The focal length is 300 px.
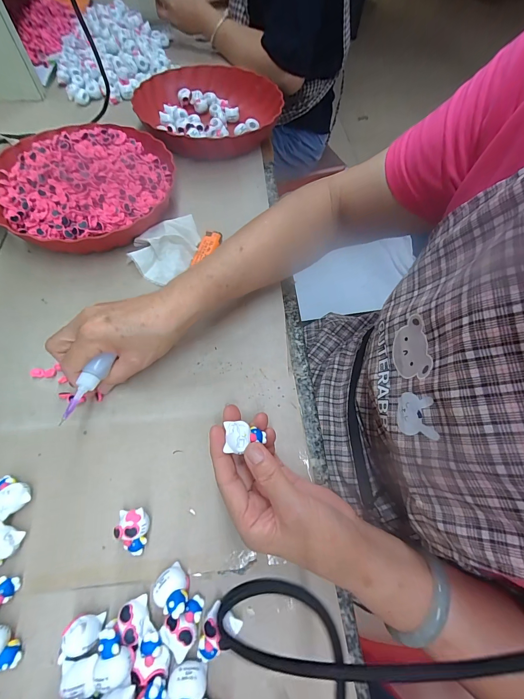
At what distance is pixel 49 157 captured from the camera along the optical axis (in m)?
0.380

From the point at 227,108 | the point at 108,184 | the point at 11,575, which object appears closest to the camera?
the point at 11,575

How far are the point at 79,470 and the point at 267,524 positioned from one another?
18.2 centimetres

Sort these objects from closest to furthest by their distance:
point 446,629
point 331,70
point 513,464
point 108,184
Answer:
point 513,464
point 446,629
point 108,184
point 331,70

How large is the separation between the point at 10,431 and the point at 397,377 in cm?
36.3

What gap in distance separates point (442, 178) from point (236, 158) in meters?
0.372

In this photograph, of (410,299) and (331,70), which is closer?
(410,299)

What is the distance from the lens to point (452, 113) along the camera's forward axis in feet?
0.744

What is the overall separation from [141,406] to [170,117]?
20.63 inches

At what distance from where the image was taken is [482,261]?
7.43 inches

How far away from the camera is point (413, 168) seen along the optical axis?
253 millimetres

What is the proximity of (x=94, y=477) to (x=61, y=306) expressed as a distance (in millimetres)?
209

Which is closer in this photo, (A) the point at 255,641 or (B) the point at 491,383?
(B) the point at 491,383

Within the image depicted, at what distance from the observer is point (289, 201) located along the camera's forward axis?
12.77 inches

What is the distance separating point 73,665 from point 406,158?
0.458 metres

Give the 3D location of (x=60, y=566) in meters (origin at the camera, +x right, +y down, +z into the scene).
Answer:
(-0.163, 0.175, 0.243)

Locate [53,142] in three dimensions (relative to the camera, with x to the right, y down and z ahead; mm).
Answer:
(-276, -274, 397)

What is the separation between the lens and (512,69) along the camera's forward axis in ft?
0.617

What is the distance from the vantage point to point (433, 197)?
250 mm

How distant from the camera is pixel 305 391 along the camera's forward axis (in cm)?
32.7

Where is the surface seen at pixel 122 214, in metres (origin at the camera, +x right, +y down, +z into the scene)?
(-0.179, -0.172, 0.383)

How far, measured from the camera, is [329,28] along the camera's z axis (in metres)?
0.668

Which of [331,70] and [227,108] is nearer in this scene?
[227,108]
